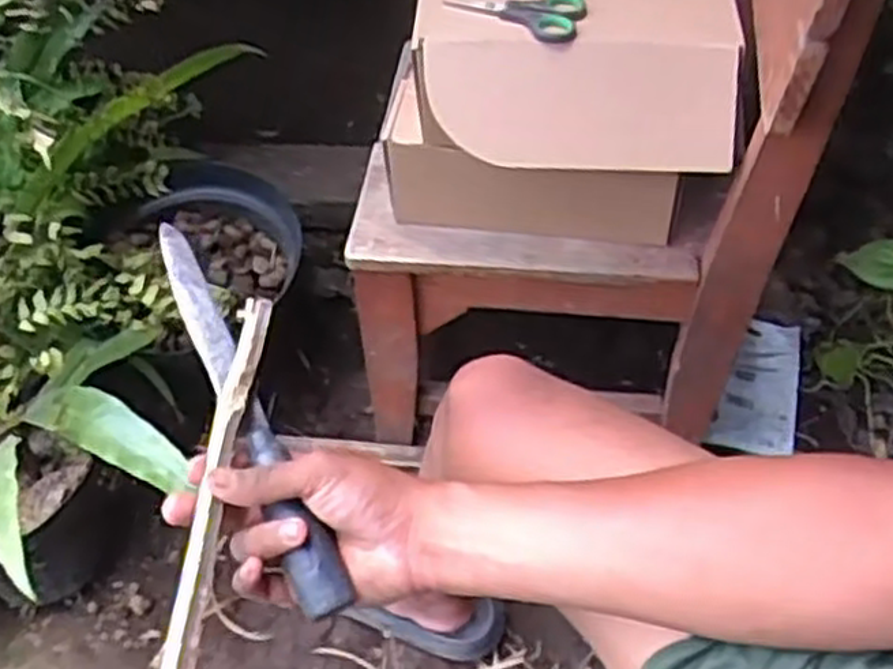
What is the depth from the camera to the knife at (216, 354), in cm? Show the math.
Edges: (176, 229), (333, 616)
True size across the view ~ 24.2 cm
Size in pixels = sqrt((333 - 176)**2 + (616 - 229)**2) = 418 px
Focal length ~ 960 px
Distance from the camera = focal length * true size / size in pixels = 960 * 24.2 / 418 = 55.6 cm
